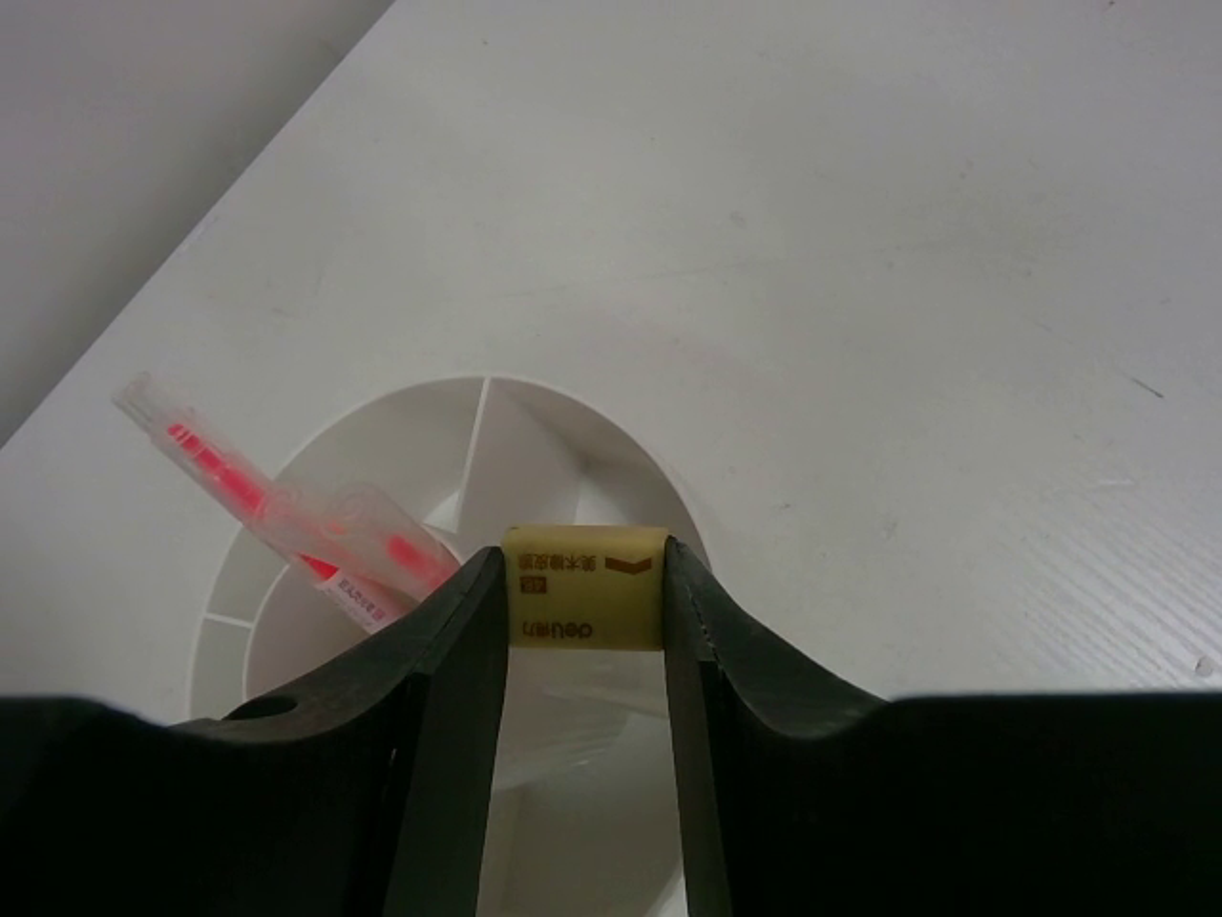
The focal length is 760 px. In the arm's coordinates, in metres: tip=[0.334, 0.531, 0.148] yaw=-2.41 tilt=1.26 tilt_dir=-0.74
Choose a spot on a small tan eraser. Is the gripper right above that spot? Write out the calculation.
Small tan eraser: at (583, 583)
Going straight down, the gripper lands at: (588, 561)
Error right in the picture ≈ 0.002 m
Error up in the picture ≈ -0.006 m
Picture right, in the arm's axes = (cos(yaw), sin(yaw)) = (cos(-2.41), sin(-2.41)) = (-0.744, -0.668)
Picture up, in the arm's axes = (-sin(yaw), cos(yaw)) = (0.668, -0.744)
Move = error right * picture right + error up * picture up = 0.002 * (-0.744, -0.668) + (-0.006) * (0.668, -0.744) = (-0.005, 0.003) m
Goal = tip + move = (0.334, 0.531) + (-0.005, 0.003) = (0.329, 0.534) m
Distance to move = sqrt((-0.005)^2 + 0.003^2) = 0.006 m
Lined up (within 0.02 m)? 0.006 < 0.02, so yes
